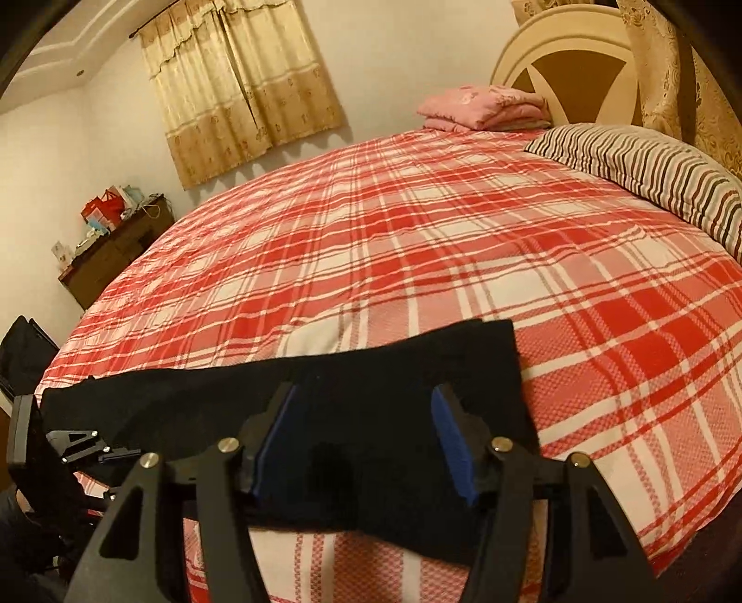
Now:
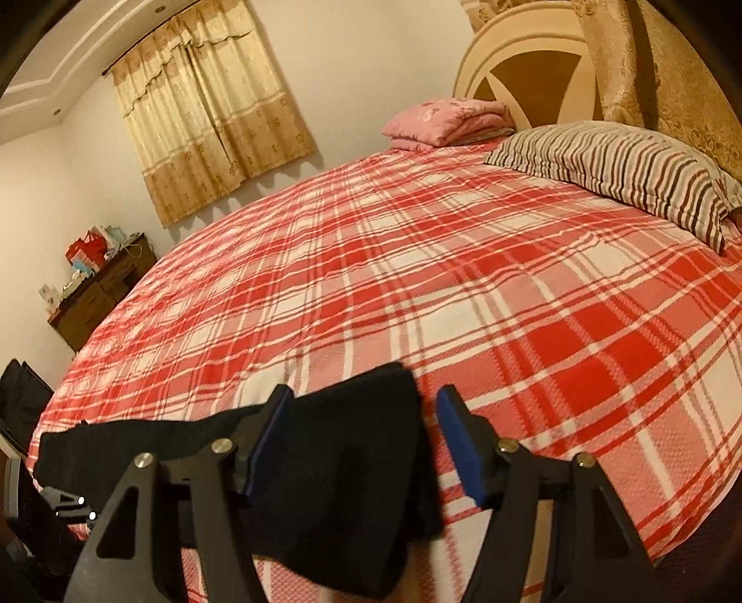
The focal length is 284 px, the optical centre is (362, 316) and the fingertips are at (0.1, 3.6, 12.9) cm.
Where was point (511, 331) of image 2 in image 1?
[579, 302]
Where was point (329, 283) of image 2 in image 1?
[376, 244]
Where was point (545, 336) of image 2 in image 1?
[610, 310]
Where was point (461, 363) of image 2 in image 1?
[537, 326]
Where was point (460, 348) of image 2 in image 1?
[533, 312]
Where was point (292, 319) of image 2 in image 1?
[338, 275]
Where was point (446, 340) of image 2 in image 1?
[517, 304]
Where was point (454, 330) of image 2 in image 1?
[524, 296]
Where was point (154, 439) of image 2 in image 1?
[172, 393]
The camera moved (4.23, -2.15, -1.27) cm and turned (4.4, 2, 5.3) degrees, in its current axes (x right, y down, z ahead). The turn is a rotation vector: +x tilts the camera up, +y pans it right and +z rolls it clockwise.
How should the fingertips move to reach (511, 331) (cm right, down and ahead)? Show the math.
Same point in image 1: (579, 302)
Lens distortion: too large to triangulate
Depth ≈ 17.0 cm
Right of the camera ≈ 9.9 cm
Down from the camera ≈ 1.0 cm
From the fingertips = (right, down, depth) - fingertips = (9.9, 1.0, 17.0) - (0.1, 3.6, 12.9) = (9.8, -2.6, 4.1) cm
Between the fingers? no
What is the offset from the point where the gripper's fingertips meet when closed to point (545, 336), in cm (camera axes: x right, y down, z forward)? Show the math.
Same point in image 1: (610, 310)
Lens distortion: too large to triangulate
Depth ≈ 15.1 cm
Right of the camera ≈ 11.5 cm
Down from the camera ≈ 1.3 cm
From the fingertips = (right, down, depth) - fingertips = (11.5, 1.3, 15.1) - (0.1, 3.6, 12.9) = (11.4, -2.3, 2.2) cm
Between the fingers? no
